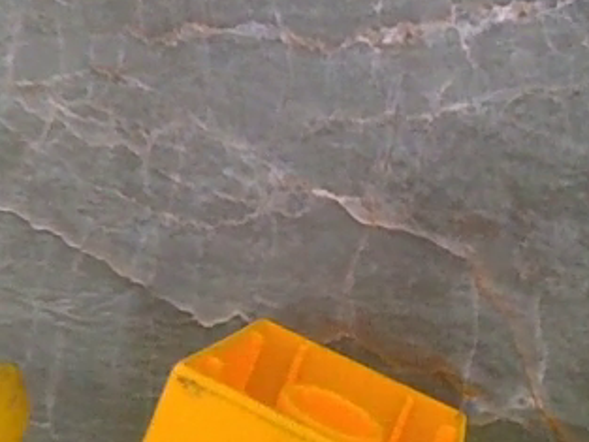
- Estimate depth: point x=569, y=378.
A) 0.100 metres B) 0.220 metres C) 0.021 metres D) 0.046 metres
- A
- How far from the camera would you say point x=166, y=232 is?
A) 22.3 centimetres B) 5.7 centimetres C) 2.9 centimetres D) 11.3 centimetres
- D
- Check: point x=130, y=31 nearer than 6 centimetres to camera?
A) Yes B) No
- B
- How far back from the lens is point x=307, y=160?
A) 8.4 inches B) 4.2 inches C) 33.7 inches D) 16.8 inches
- B
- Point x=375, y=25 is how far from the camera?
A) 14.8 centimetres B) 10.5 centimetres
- B
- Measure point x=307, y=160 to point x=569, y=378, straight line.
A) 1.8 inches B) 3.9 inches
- A
